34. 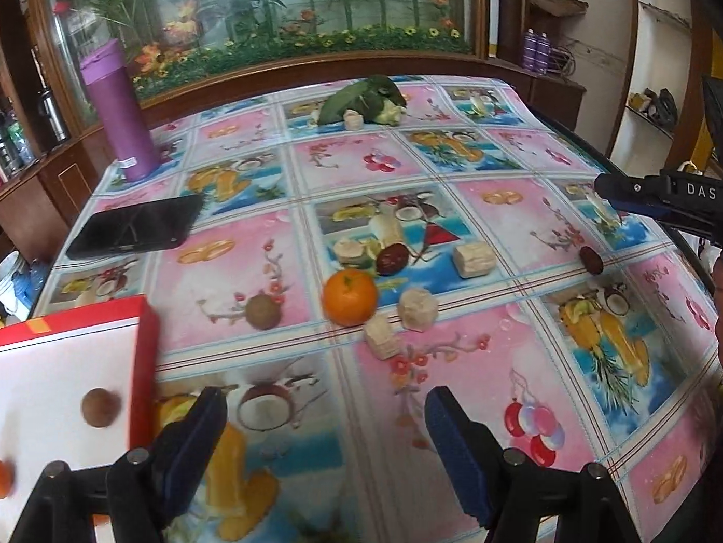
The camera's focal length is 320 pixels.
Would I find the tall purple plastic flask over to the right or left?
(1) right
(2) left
(2) left
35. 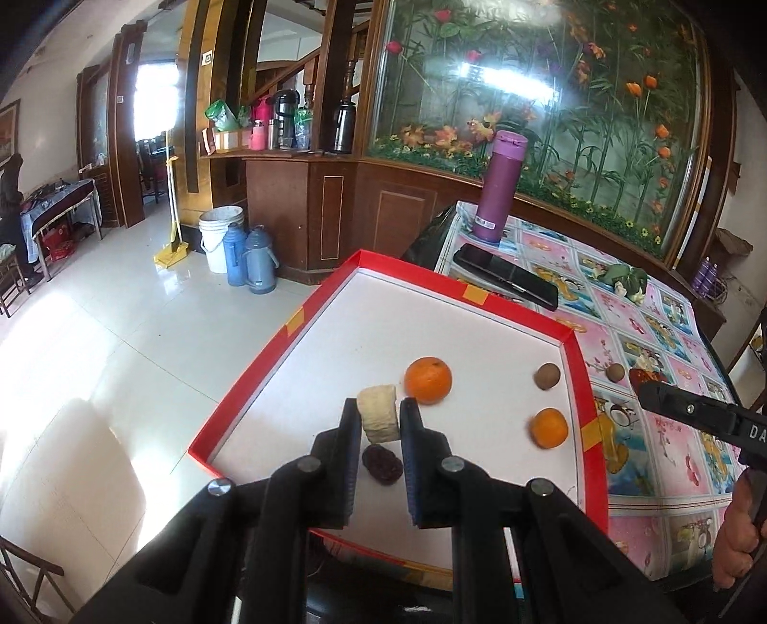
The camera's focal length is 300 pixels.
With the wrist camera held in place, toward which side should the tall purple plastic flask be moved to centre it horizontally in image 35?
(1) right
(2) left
(2) left
